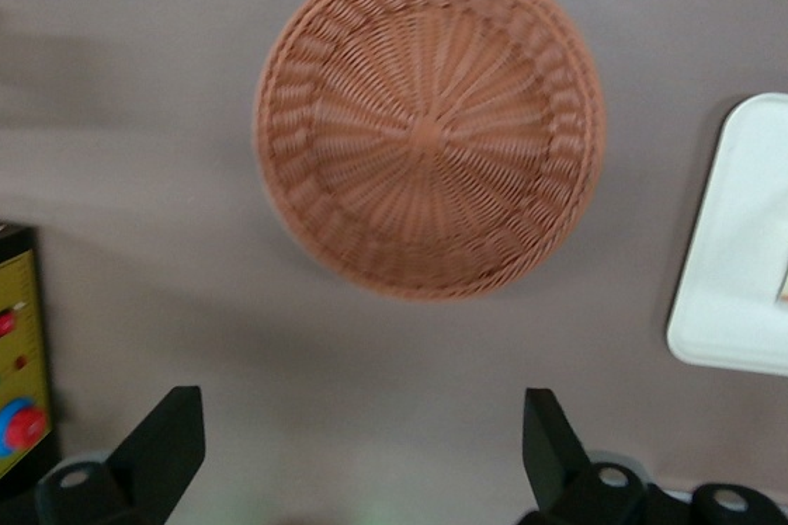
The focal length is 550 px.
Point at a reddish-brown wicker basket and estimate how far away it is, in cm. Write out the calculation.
Pixel: (430, 115)
Opposite edges: (265, 173), (595, 78)
Apparent size = sqrt((595 - 265)**2 + (173 - 78)**2) = 343 px
True size ~ 28.5 cm
Distance = focal length * true size / apparent size = 550 * 28.5 / 343 = 45.7 cm
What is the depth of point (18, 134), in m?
0.546
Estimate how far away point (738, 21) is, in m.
0.458
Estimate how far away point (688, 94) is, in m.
0.479
